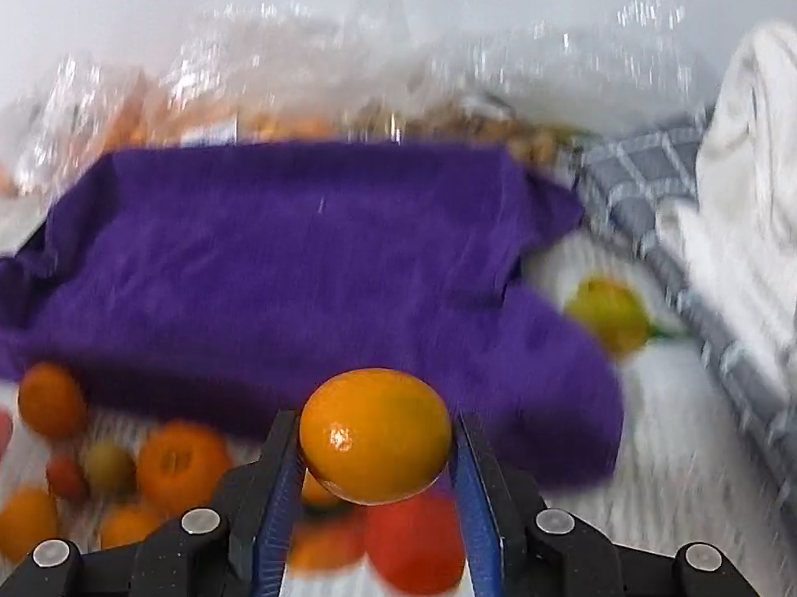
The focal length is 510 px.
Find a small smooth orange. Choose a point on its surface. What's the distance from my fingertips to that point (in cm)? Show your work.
Where the fingertips would meet: at (380, 436), depth ≈ 12.9 cm
Small smooth orange: at (374, 429), depth ≈ 10.2 cm
Forward = object depth - fingertip depth = 10.2 - 12.9 = -2.7 cm
Right of the fingertips ≈ -0.2 cm
Down from the fingertips ≈ -0.9 cm
Distance = √(forward² + right² + down²) = √((-2.7)² + (-0.2)² + (-0.9)²) = 2.9 cm
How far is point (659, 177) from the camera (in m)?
0.29
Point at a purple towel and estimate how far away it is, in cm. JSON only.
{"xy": [196, 282], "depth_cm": 29.6}
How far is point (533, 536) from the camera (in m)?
0.07
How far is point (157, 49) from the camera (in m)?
0.43
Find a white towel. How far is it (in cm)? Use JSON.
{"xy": [778, 241], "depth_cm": 19.9}
